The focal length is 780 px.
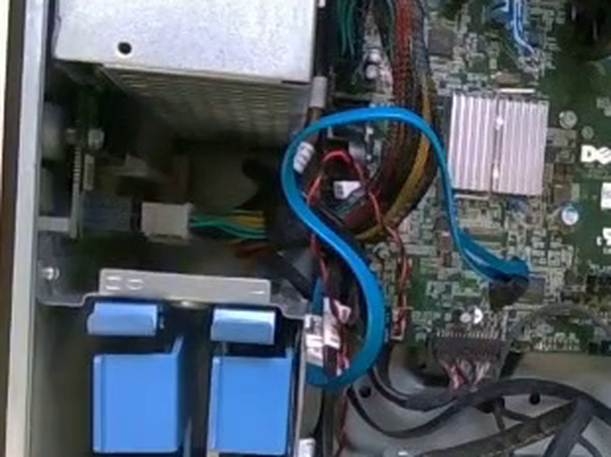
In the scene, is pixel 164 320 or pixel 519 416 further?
pixel 519 416

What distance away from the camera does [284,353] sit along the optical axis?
21.1 cm

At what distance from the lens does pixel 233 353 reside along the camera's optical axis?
8.40 inches

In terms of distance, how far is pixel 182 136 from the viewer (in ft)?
1.071

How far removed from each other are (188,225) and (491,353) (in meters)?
0.156

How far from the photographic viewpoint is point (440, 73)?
1.137 feet

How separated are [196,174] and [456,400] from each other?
0.490 feet

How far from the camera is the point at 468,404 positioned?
33.7 cm

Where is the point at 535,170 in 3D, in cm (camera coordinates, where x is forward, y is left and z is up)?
(34.1, -10.2, 2.6)

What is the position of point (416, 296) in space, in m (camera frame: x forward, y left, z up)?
(0.345, -0.050, -0.030)

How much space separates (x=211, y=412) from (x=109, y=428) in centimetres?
2.7

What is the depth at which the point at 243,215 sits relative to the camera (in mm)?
285

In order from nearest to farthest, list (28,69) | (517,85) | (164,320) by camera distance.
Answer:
(28,69) → (164,320) → (517,85)

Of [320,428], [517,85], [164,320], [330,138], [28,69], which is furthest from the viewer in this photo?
[517,85]

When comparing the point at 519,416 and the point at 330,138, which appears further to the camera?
the point at 519,416

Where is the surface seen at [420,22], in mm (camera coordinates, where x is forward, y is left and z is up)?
(281, -41, 72)

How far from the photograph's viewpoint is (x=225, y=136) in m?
0.315

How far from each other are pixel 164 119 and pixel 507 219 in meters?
0.159

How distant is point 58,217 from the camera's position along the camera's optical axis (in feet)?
0.732

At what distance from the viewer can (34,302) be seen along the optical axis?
0.199 meters

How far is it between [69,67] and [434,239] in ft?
0.615

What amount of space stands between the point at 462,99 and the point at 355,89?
46 mm

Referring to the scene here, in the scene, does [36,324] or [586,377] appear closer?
[36,324]
